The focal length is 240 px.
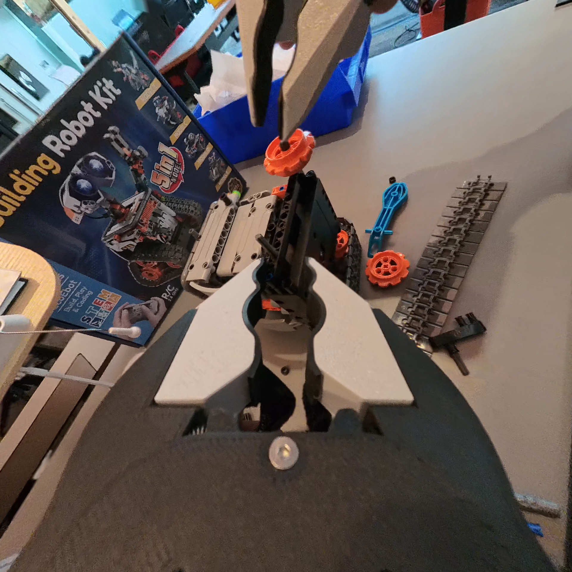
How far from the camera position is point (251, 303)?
99 millimetres

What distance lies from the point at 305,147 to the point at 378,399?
6.32 inches

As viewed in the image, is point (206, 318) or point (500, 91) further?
point (500, 91)

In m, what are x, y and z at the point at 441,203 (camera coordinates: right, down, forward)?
(0.161, -0.085, 0.248)

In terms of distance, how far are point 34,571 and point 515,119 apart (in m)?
0.42

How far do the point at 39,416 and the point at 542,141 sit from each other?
2.568 feet

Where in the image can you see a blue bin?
(335, 106)

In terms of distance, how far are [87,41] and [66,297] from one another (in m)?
7.13

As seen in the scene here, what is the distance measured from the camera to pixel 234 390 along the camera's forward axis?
6.7 centimetres

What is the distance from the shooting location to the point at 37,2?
13.969 ft

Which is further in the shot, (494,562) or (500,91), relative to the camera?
(500,91)

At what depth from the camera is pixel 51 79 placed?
481.9cm

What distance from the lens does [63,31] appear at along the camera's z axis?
178.99 inches

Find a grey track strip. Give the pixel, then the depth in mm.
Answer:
(449, 256), 216 mm

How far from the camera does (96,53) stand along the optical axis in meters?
4.03

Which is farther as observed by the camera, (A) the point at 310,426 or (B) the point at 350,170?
(B) the point at 350,170

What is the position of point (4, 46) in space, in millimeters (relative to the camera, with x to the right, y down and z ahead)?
(-5098, -4333, 4339)

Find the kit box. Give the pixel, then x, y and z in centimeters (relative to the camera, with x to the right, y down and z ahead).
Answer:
(93,185), at (-22.2, -11.6, 27.7)

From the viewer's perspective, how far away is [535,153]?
0.746 ft

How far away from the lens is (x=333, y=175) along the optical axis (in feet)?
1.14
